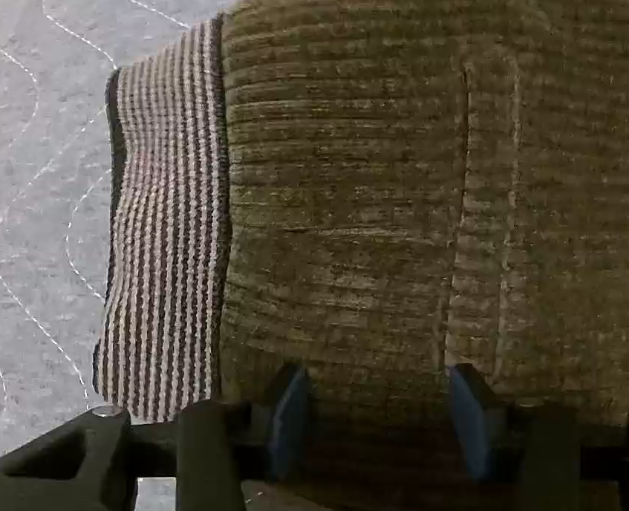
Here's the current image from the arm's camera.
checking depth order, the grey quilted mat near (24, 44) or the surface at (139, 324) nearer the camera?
The surface at (139, 324) is closer.
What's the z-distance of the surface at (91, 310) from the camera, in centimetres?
Close to 22.3 centimetres.
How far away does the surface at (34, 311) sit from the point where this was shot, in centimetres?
Around 23.1 centimetres.
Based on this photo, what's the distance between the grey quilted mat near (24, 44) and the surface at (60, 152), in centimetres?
Approximately 8.9 centimetres.
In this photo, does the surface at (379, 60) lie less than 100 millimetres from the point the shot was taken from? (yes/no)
no
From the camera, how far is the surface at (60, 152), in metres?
Looks like 0.247 metres.
